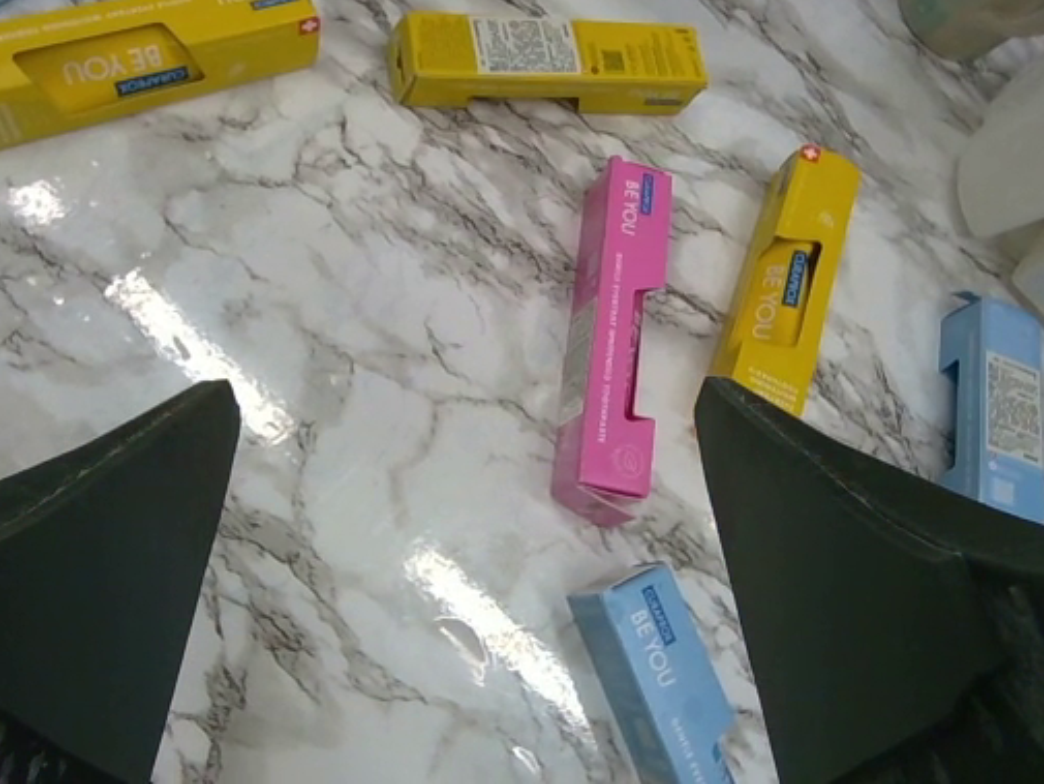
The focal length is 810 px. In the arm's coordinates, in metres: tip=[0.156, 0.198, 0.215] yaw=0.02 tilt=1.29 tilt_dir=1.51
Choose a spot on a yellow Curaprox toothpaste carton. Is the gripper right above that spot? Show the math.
Yellow Curaprox toothpaste carton: pixel (23, 79)
Going straight down, the gripper lands at: (346, 534)
Offset right in the picture ≈ -0.144 m
Offset up in the picture ≈ 0.167 m
Picture right, in the arm's axes = (cos(yaw), sin(yaw)) = (cos(0.02), sin(0.02)) = (1.000, 0.020)
Picture up, in the arm's axes = (-sin(yaw), cos(yaw)) = (-0.020, 1.000)
Move = offset right × picture right + offset up × picture up = -0.144 × (1.000, 0.020) + 0.167 × (-0.020, 1.000) = (-0.147, 0.164) m
New position = tip + move = (0.156, 0.198) + (-0.147, 0.164) = (0.009, 0.362) m
Distance to move = √((-0.147)² + 0.164²) = 0.220 m
Lined up (within 0.02 m)? 0.220 ≥ 0.02, so no
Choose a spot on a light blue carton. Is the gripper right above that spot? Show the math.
Light blue carton: pixel (639, 629)
Going straight down, the gripper lands at: (346, 534)
Offset right in the picture ≈ 0.111 m
Offset up in the picture ≈ -0.037 m
Picture right, in the arm's axes = (cos(yaw), sin(yaw)) = (cos(0.02), sin(0.02)) = (1.000, 0.020)
Picture up, in the arm's axes = (-sin(yaw), cos(yaw)) = (-0.020, 1.000)
Move = offset right × picture right + offset up × picture up = 0.111 × (1.000, 0.020) + (-0.037) × (-0.020, 1.000) = (0.112, -0.035) m
New position = tip + move = (0.156, 0.198) + (0.112, -0.035) = (0.268, 0.163) m
Distance to move = √(0.112² + (-0.035)²) = 0.117 m
Lined up (within 0.02 m)? 0.117 ≥ 0.02, so no
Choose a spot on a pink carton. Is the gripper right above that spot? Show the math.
Pink carton: pixel (602, 443)
Going straight down, the gripper lands at: (346, 534)
Offset right in the picture ≈ 0.099 m
Offset up in the picture ≈ 0.035 m
Picture right, in the arm's axes = (cos(yaw), sin(yaw)) = (cos(0.02), sin(0.02)) = (1.000, 0.020)
Picture up, in the arm's axes = (-sin(yaw), cos(yaw)) = (-0.020, 1.000)
Move = offset right × picture right + offset up × picture up = 0.099 × (1.000, 0.020) + 0.035 × (-0.020, 1.000) = (0.098, 0.037) m
New position = tip + move = (0.156, 0.198) + (0.098, 0.037) = (0.254, 0.235) m
Distance to move = √(0.098² + 0.037²) = 0.105 m
Lined up (within 0.02 m)? 0.105 ≥ 0.02, so no
